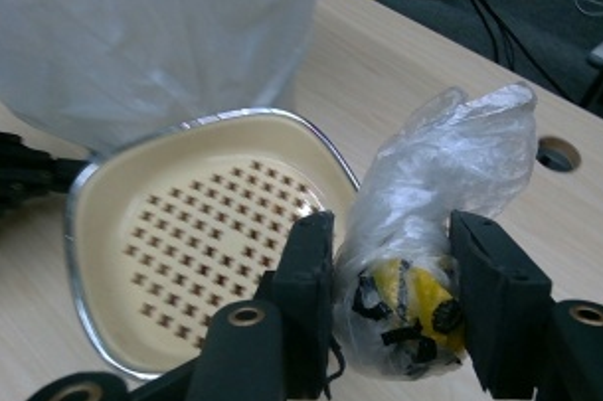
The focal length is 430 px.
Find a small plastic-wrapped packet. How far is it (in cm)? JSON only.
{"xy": [453, 162], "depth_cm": 11.9}
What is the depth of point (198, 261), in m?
0.229
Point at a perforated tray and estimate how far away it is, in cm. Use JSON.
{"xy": [186, 208], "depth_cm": 24.6}
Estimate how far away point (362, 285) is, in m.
0.097
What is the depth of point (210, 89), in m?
0.278
